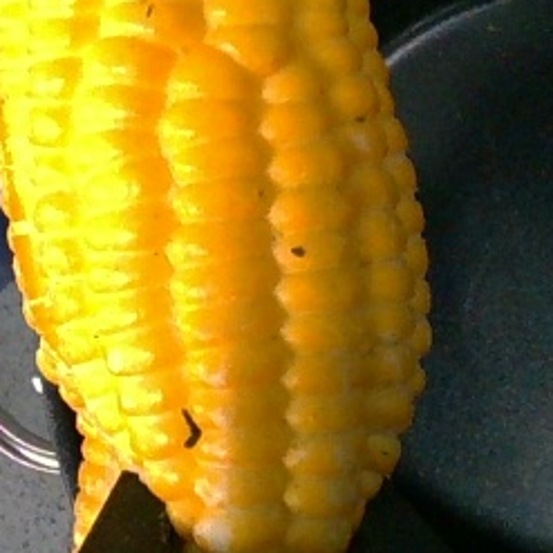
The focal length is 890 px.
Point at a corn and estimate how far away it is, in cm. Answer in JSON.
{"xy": [198, 137], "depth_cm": 7.9}
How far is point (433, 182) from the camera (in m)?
0.23
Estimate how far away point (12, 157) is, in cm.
9.2
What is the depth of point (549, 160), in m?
0.20
